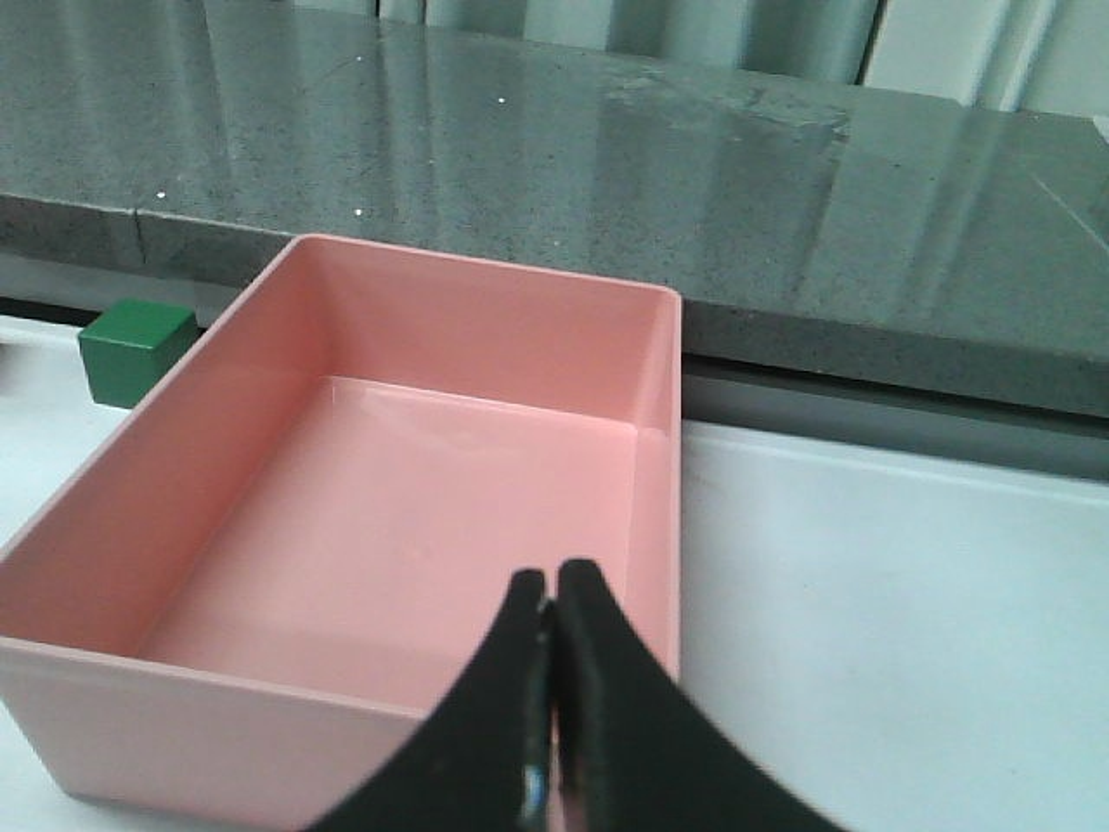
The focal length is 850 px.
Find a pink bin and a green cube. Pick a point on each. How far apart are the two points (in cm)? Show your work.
Pink bin: at (264, 581), depth ≈ 42.7 cm
Green cube: at (132, 345), depth ≈ 50.8 cm
Difference across the image ≈ 16.0 cm
Depth difference = 50.8 − 42.7 = 8.1 cm
Straight-line distance = √(difference across the image² + depth difference²) = √(16.0² + 8.1²) = 17.9 cm
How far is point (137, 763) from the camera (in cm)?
31.0
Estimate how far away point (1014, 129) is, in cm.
96.0
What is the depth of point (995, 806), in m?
0.377
